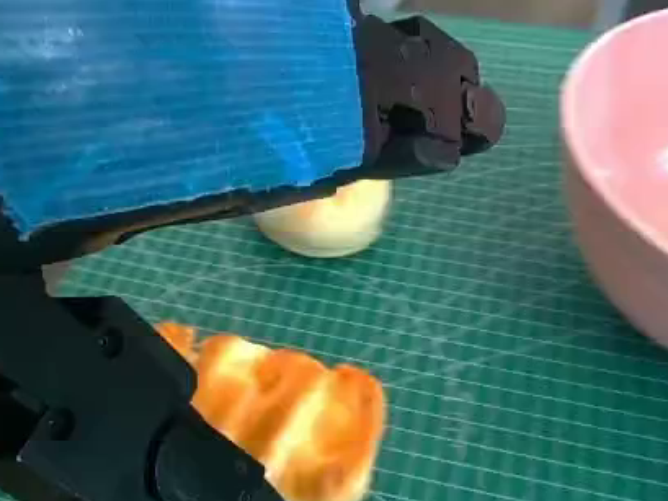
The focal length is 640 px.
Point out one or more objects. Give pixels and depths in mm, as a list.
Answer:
- round bun (324, 216): 304 mm

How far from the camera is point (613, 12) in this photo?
1.458m

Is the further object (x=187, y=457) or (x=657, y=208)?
(x=657, y=208)

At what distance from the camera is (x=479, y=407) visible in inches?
10.58

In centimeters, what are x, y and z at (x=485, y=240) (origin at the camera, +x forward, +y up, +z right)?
(33.3, 0.5, 8.0)

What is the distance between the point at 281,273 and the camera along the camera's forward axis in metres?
0.327

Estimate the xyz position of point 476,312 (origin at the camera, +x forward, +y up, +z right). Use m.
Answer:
(0.303, -0.030, 0.068)

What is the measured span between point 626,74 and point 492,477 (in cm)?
20.3

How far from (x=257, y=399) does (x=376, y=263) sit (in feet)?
0.376

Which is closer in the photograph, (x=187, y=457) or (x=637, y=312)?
(x=187, y=457)

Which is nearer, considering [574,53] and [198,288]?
[198,288]

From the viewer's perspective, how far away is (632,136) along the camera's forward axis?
12.98 inches

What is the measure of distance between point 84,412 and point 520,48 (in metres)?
0.438

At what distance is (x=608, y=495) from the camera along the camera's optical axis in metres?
0.239

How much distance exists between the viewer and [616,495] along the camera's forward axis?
9.40 inches

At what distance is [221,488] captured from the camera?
96 mm

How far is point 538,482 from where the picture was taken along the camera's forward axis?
24.5 centimetres

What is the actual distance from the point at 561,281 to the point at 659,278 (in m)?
0.107
